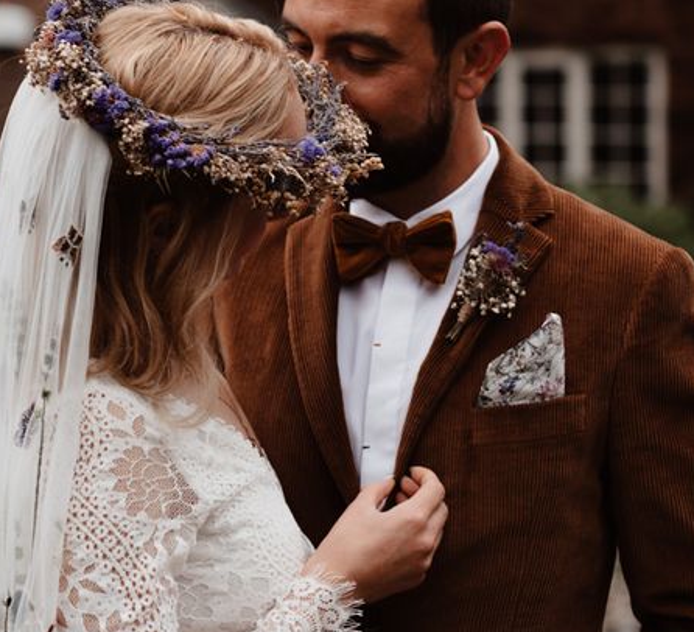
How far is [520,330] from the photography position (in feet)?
8.87

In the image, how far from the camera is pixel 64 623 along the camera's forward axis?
2.28 meters

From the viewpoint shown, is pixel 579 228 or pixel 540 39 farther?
pixel 540 39

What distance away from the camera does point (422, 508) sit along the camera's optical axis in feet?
8.36

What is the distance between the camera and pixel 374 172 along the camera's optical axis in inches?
110

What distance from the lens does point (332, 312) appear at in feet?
9.30

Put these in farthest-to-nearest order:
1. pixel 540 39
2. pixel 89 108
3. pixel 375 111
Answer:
pixel 540 39
pixel 375 111
pixel 89 108

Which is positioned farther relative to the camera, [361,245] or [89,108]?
[361,245]

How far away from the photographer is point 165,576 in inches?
90.3

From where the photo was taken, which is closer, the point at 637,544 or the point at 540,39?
the point at 637,544

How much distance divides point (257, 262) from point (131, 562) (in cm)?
83

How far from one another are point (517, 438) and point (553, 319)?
17 cm

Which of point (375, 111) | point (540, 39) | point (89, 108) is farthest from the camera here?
point (540, 39)

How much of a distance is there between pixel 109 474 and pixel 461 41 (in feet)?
2.99

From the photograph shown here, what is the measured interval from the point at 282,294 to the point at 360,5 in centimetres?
46

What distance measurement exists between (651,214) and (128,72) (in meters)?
10.6

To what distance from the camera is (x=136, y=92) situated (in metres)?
2.38

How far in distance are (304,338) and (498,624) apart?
1.62 feet

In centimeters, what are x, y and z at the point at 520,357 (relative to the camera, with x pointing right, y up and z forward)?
(24, -6, 269)

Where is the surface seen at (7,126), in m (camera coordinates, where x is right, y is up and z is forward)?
(-0.43, 0.24, 2.44)

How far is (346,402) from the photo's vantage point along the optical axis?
9.16ft

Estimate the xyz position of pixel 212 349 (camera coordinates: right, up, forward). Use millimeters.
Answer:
(-186, -46, 2671)

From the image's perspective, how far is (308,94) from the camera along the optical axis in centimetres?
254
